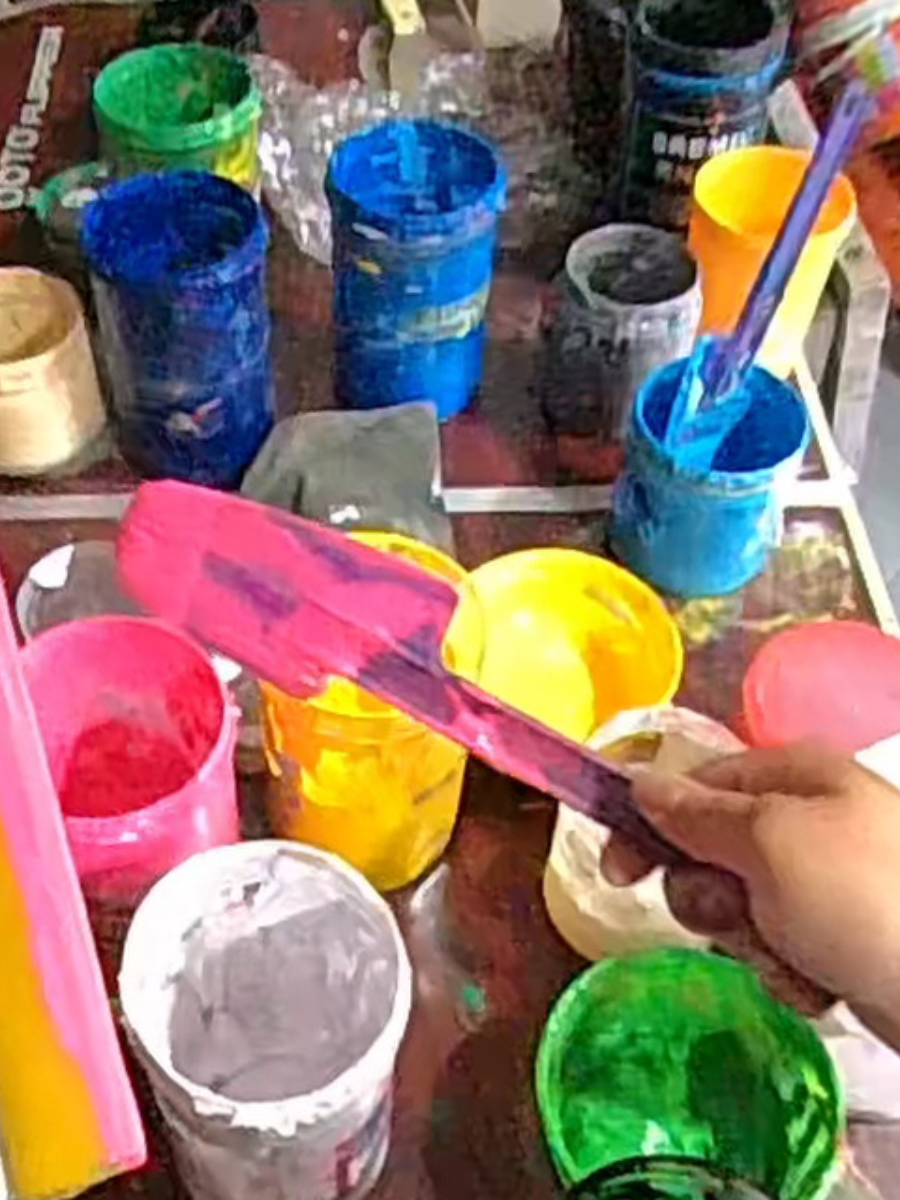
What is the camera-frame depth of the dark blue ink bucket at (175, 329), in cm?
74.3
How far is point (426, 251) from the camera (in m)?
0.746
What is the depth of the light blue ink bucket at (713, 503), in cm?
73.9
